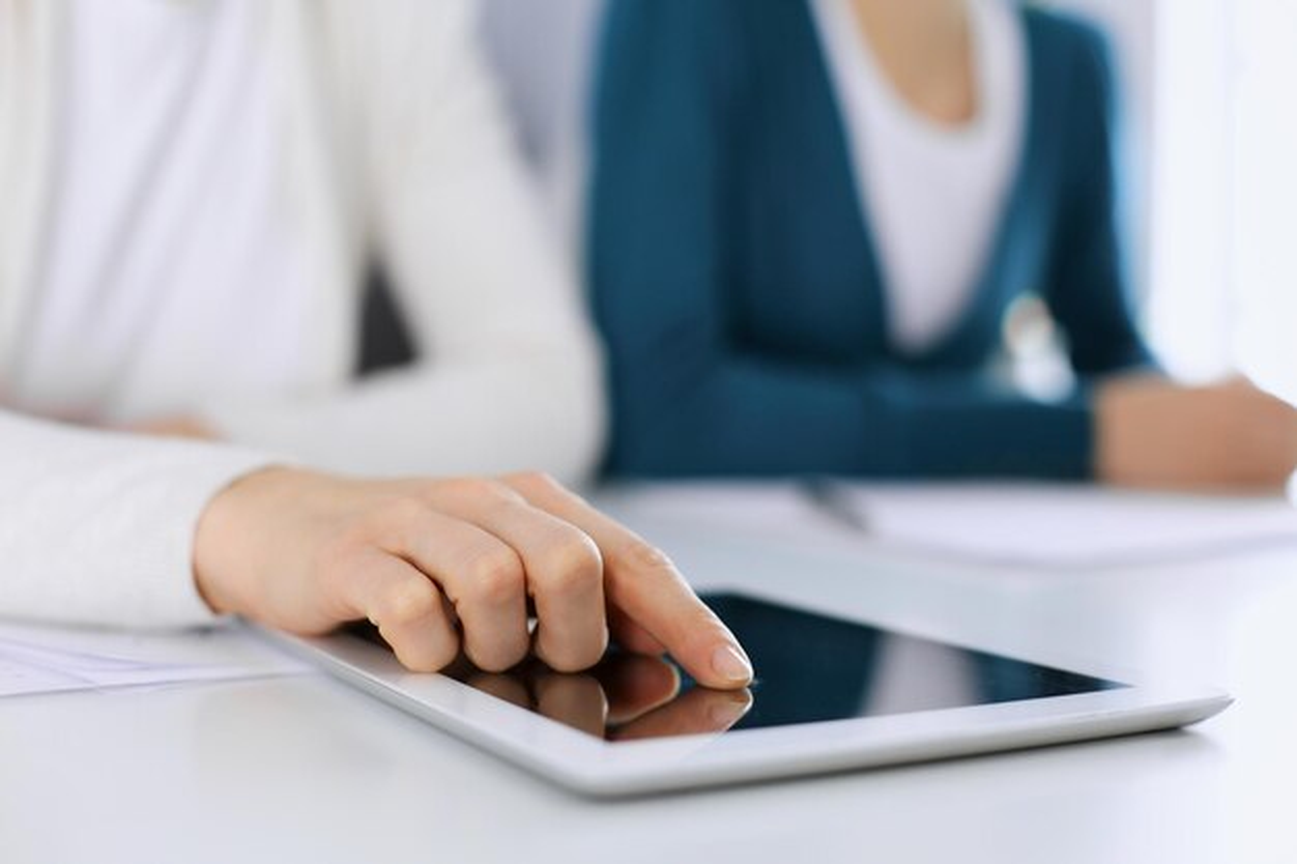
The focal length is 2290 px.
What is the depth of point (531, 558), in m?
0.735
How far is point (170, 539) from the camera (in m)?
0.845
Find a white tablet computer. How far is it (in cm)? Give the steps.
Pixel: (773, 717)
Edge pixels: (284, 643), (1229, 701)
Size in pixels = sqrt((1229 - 284)^2 + (701 - 643)^2) = 947 px
Actual size ≈ 28.5 cm
Depth = focal length * actual size / size in pixels = 2290 * 28.5 / 947 = 68.9 cm
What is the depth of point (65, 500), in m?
0.877
